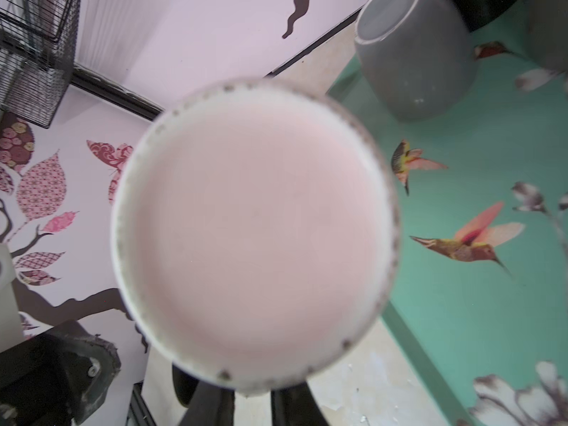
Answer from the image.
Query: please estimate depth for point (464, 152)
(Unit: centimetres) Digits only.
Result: 23.5
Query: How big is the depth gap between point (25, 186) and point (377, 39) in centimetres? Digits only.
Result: 28.3
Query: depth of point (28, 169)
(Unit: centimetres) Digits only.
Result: 48.2
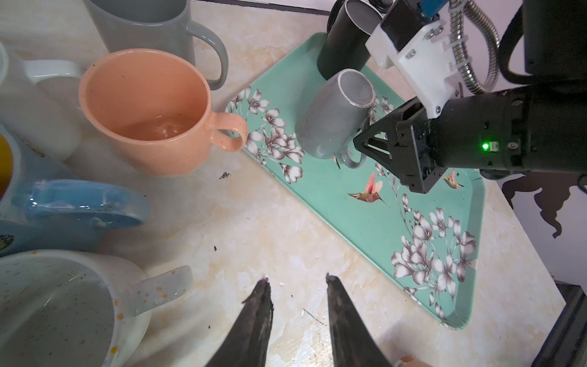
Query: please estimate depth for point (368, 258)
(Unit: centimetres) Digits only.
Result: 27.7
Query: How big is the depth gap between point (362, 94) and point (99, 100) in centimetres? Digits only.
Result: 8.6
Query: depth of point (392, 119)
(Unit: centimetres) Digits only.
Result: 19.0
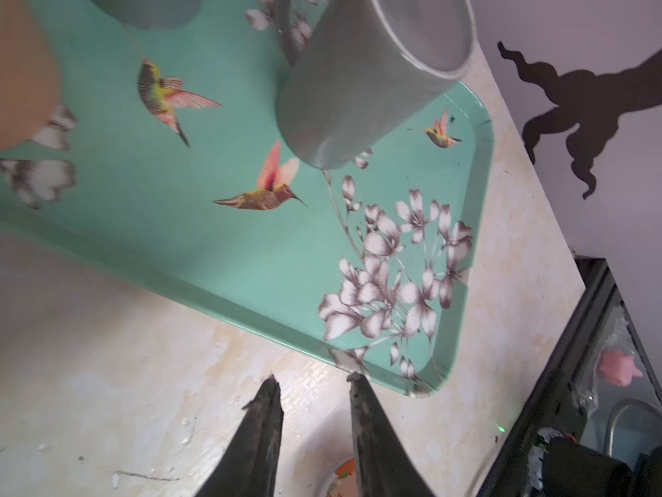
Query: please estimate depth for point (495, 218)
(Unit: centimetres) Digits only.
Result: 34.6
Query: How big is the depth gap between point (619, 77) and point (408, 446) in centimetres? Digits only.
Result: 10.7
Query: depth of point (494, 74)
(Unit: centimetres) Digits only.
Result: 44.1
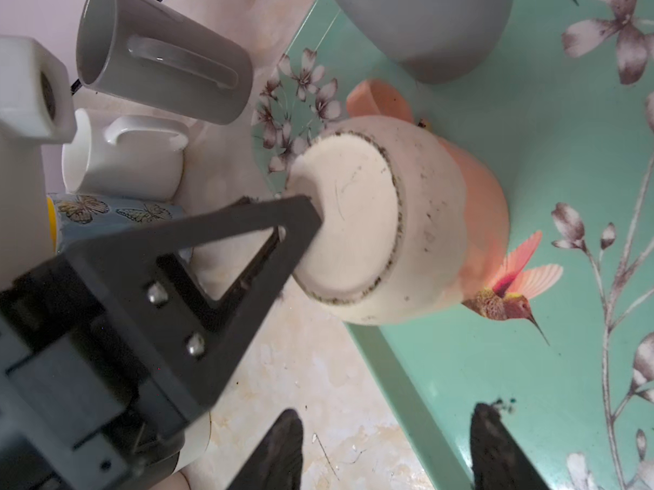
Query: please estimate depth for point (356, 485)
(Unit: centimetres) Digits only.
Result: 26.8
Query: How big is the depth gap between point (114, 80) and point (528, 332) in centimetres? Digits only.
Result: 11.3
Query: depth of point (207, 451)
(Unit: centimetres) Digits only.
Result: 39.4
